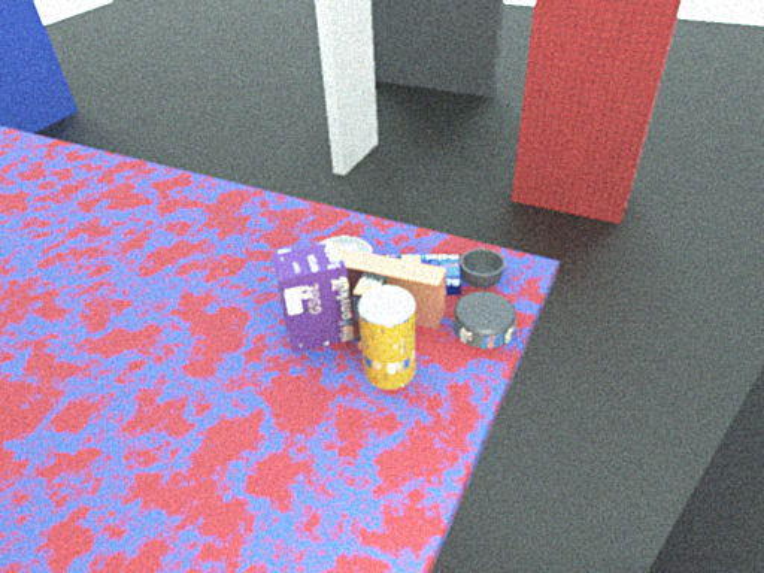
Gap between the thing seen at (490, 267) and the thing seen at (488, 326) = 4 cm
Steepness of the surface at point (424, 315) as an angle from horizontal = 90 deg
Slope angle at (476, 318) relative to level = 0 deg
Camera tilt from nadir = 50 deg
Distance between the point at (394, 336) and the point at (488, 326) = 16 cm
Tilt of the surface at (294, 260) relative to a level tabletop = 0 deg
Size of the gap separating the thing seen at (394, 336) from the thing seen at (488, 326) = 8 cm
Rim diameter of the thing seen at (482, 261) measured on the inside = 6 cm
